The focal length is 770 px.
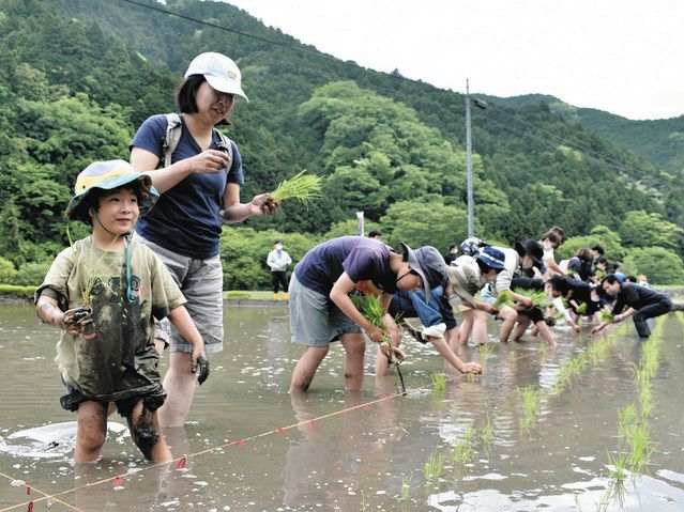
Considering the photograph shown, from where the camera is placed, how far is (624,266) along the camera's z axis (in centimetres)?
4149

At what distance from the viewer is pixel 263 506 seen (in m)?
2.88

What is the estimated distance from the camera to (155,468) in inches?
131

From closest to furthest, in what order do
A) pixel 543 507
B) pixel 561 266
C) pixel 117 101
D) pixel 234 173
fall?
pixel 543 507 → pixel 234 173 → pixel 561 266 → pixel 117 101

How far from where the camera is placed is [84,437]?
10.7ft

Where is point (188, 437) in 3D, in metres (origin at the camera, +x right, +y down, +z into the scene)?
(-0.80, 0.96, 4.06)

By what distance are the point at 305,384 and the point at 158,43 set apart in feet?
237

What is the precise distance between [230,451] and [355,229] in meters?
31.9

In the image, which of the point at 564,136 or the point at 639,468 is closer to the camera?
the point at 639,468

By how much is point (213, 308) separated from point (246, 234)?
28.8 m

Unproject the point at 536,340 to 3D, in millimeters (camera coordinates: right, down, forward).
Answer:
(2644, 1148, 10475)

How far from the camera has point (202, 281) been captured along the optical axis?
4.23m

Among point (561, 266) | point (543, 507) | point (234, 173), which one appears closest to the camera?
point (543, 507)

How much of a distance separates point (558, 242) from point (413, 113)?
4614 cm

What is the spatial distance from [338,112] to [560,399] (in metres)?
48.7

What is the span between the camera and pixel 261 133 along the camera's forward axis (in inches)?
1873

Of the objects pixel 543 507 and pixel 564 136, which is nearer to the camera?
pixel 543 507

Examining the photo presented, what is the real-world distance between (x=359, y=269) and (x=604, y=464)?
6.92 ft

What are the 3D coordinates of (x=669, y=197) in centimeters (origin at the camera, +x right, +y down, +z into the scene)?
(2352, -423, 5542)

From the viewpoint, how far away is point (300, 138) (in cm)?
5288

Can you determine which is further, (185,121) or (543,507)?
(185,121)

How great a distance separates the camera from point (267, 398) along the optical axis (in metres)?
5.44

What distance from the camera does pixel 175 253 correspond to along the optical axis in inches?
160
